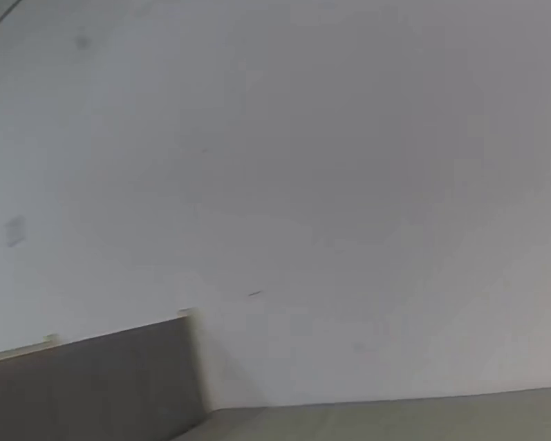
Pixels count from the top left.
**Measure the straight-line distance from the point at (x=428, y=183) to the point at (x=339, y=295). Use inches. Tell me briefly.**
I'd say 17.1in.

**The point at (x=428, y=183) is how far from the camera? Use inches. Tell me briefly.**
Its depth is about 44.2in.

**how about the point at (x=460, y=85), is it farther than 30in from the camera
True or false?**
True

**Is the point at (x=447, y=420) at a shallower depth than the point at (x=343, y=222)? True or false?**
True

